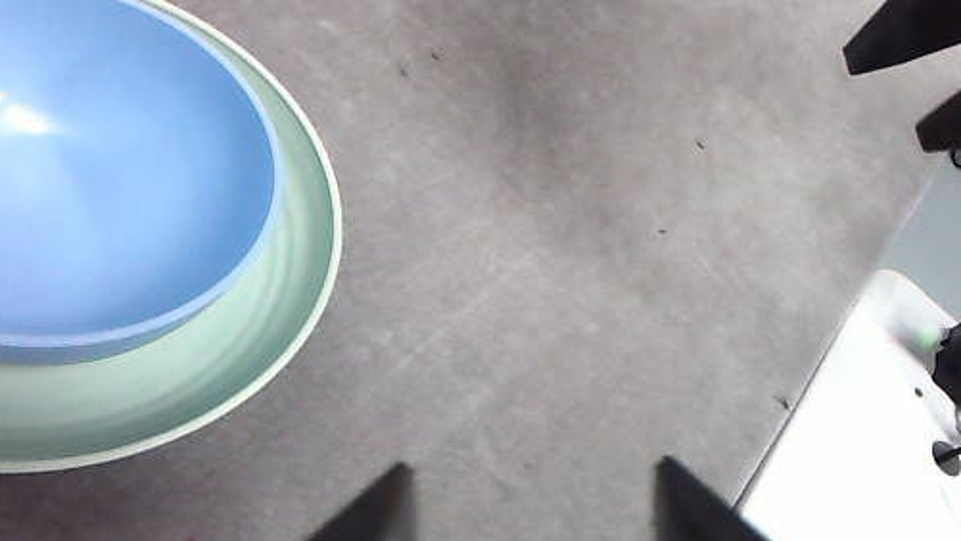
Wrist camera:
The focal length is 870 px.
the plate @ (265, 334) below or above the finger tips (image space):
above
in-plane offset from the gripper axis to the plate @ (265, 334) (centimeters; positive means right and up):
(-9, -4)
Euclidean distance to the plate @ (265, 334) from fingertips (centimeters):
18
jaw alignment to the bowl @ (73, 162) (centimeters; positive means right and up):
(-16, 0)
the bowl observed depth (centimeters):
30
